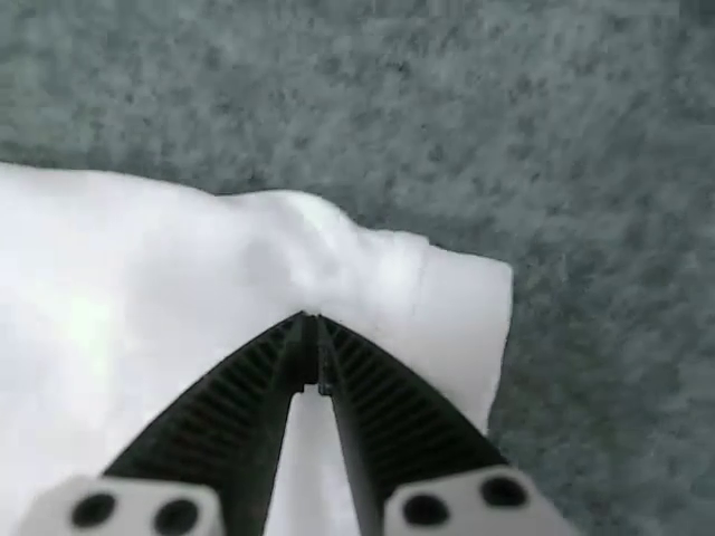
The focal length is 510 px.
In this image, the depth of the spot at 413,140 is roughly 4.2 inches.
Measured in 3D, the distance from the spot at 364,364 to the spot at 639,404 is 2.7 inches.
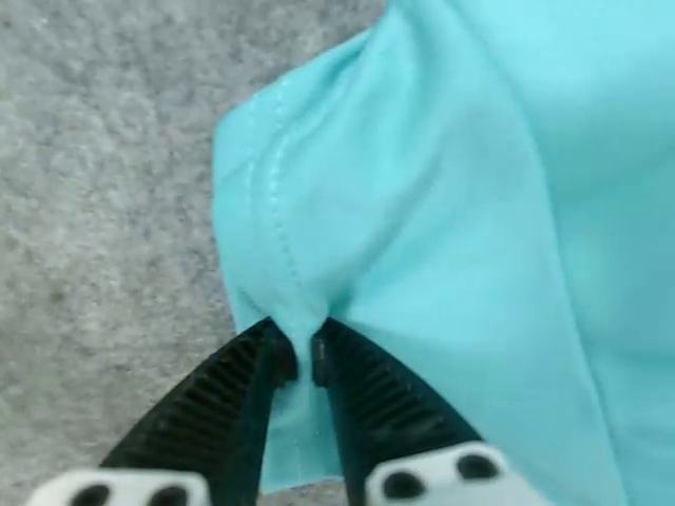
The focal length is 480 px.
In this image, the depth of the teal shirt @ 476,158 is roughly 3.9 inches.
Measured in 3D, the distance from the teal shirt @ 476,158 to the spot at 471,148 is 0.1 inches.
